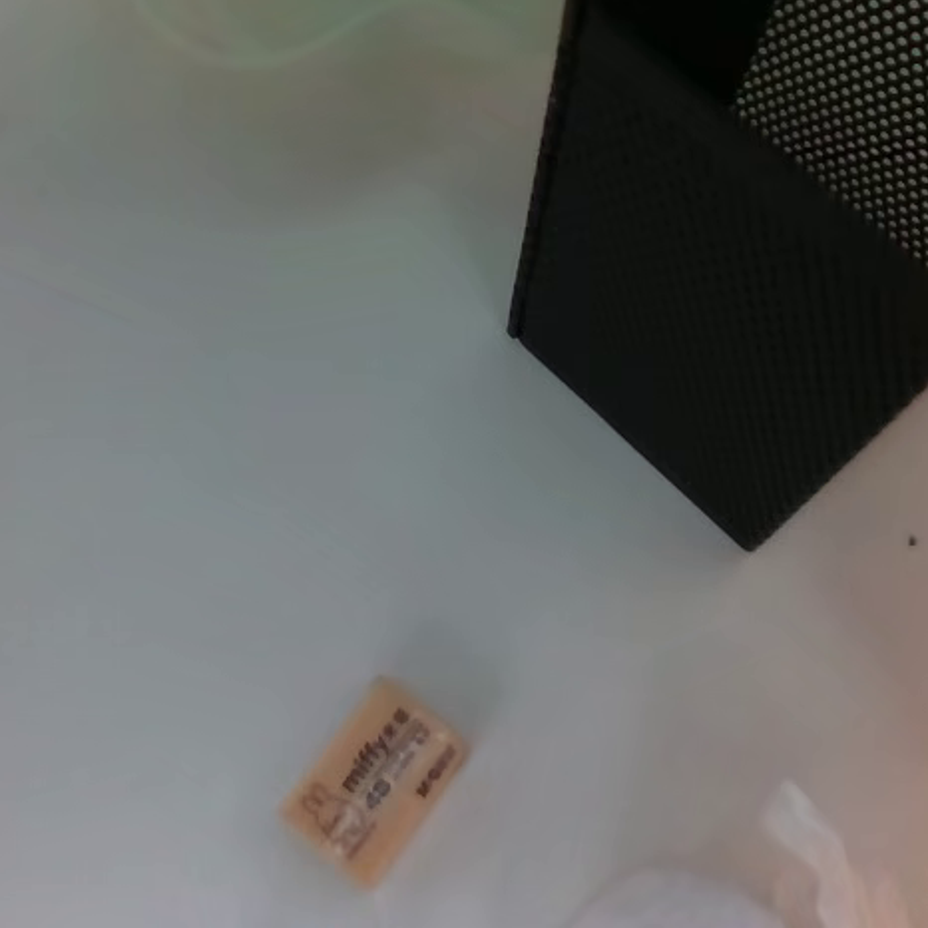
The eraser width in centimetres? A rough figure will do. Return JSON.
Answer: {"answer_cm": 2}
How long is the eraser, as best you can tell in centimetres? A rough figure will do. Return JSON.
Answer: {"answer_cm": 3}
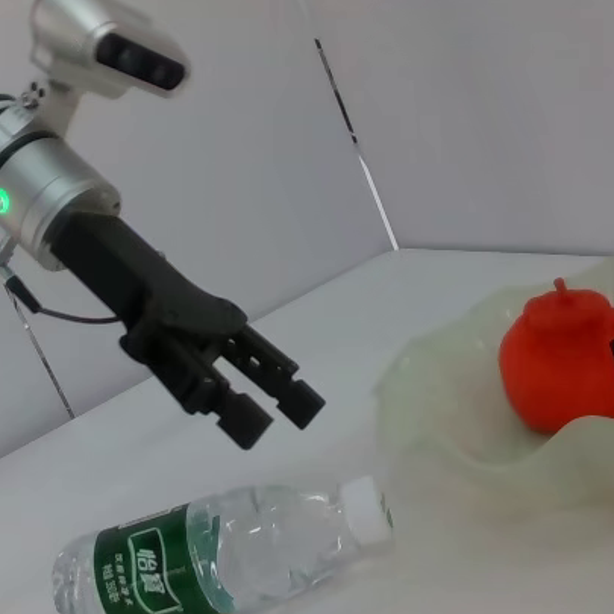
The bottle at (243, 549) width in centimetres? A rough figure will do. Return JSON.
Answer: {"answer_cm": 6}
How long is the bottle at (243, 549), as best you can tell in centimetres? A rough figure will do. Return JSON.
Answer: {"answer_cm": 18}
